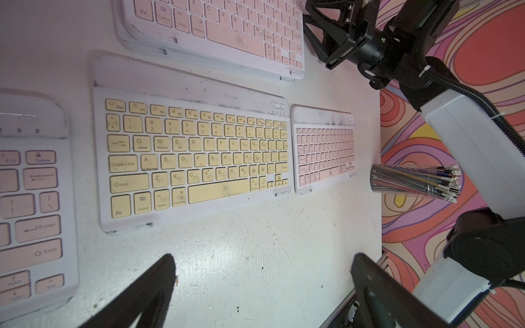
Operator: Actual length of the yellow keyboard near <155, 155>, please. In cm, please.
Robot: 23.8 cm
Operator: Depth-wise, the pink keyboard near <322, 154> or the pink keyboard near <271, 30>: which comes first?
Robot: The pink keyboard near <271, 30>
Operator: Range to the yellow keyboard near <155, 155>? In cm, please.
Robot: 18.4 cm
